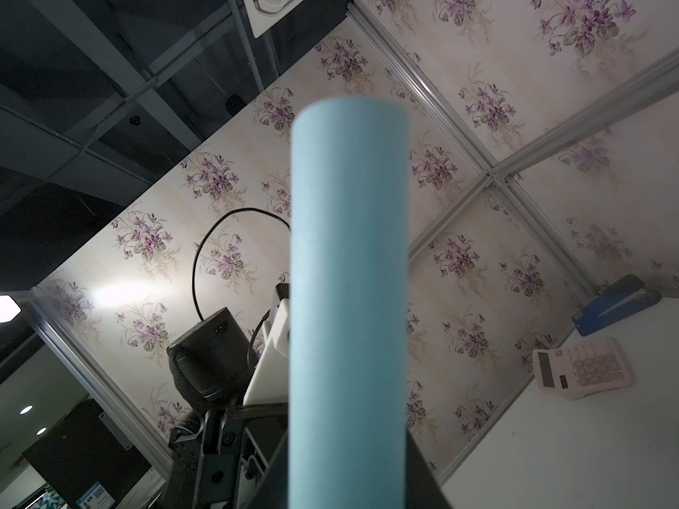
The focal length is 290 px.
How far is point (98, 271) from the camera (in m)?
0.680
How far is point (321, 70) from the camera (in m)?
0.757
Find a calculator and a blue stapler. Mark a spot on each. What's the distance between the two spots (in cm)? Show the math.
Calculator: at (577, 370), depth: about 56.9 cm
Blue stapler: at (625, 297), depth: about 60.0 cm
Gap in the image plane: about 18.2 cm
Depth gap = 60.0 - 56.9 = 3.1 cm
Distance = sqrt(gap in the image plane^2 + depth gap^2) = sqrt(18.2^2 + 3.1^2) = 18.5 cm
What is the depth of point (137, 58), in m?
2.100
